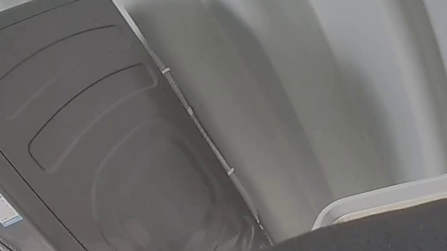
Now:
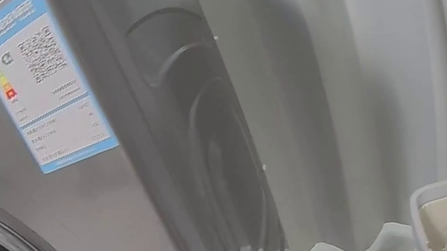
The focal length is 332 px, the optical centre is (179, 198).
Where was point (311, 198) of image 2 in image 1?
[307, 186]
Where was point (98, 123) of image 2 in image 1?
[11, 208]
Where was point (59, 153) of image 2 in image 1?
[5, 219]
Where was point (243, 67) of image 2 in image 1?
[216, 78]
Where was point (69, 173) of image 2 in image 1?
[13, 227]
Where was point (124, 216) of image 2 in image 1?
[42, 249]
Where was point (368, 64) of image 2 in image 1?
[342, 57]
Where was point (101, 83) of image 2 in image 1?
[5, 190]
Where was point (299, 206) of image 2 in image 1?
[294, 195]
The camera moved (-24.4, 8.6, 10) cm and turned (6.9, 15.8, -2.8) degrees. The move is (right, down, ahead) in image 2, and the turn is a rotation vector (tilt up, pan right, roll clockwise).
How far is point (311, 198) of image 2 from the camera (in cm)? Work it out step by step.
In image 1: (307, 186)
Lens distortion: too large to triangulate
Estimated depth ≈ 81.5 cm
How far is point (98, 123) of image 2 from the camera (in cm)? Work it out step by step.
In image 1: (11, 208)
Lens distortion: too large to triangulate
Estimated depth ≈ 19.7 cm
